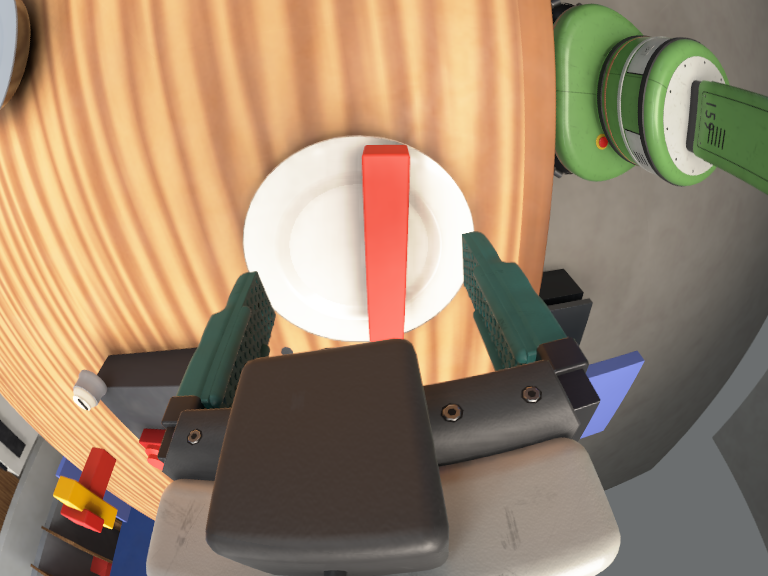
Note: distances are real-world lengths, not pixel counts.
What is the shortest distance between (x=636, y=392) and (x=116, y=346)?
2998 mm

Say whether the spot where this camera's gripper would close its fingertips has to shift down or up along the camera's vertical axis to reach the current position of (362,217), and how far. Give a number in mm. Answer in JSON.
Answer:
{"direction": "up", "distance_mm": 46}

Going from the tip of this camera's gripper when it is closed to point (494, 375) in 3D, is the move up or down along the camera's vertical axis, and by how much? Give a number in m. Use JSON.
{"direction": "down", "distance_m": 0.025}

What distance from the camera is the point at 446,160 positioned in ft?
0.752

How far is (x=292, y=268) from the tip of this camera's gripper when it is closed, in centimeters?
12.4

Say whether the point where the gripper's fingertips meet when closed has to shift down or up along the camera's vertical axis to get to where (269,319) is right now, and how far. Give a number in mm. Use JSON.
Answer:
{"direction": "down", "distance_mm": 20}

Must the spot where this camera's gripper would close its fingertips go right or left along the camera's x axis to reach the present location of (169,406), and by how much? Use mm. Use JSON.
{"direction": "left", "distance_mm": 57}

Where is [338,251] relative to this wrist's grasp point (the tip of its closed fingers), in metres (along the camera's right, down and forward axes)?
(-0.025, -0.023, 0.103)

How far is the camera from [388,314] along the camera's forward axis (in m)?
0.254

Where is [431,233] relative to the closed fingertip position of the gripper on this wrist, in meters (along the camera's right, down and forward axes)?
(0.046, -0.036, 0.096)

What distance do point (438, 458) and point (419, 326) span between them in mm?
243

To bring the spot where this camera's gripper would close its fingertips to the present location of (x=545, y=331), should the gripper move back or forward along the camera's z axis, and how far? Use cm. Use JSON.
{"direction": "back", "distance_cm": 6.7}

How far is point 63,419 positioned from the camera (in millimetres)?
418

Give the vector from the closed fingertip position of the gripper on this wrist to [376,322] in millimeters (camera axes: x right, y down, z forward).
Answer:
(4, 32, 101)

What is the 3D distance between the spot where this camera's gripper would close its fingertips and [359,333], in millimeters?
152

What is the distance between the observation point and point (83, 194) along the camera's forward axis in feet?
0.687

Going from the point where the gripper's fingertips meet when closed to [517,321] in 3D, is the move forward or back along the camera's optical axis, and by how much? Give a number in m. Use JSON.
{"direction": "back", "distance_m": 0.060}

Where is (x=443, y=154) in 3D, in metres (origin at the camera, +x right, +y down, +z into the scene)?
(0.042, -0.095, 0.226)

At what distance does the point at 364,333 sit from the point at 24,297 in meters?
0.448

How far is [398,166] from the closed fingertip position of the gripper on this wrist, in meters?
0.073
